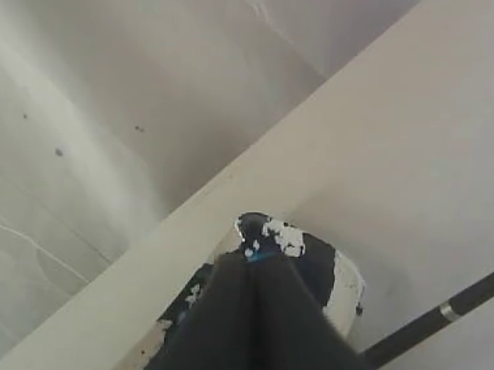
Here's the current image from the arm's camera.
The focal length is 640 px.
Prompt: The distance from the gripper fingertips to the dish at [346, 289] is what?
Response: Roughly 12.2 inches.

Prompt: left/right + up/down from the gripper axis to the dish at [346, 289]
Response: Right: 2.7 inches, down: 6.5 inches.

